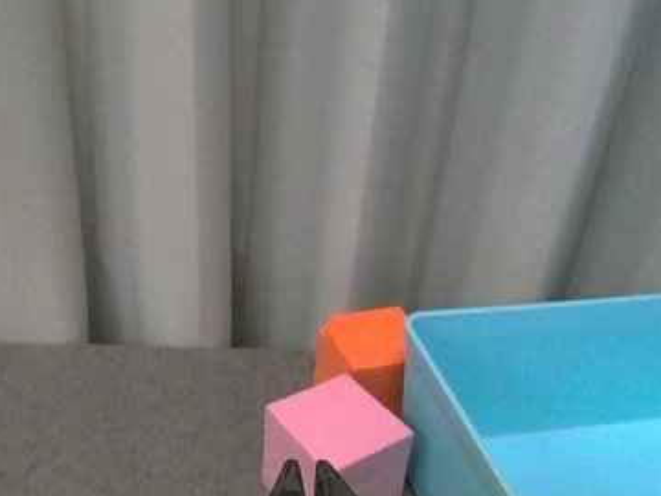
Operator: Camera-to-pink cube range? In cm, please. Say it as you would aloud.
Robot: Thirty-seven centimetres
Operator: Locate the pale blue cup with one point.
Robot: No pale blue cup visible
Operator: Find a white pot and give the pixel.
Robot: Not in the image
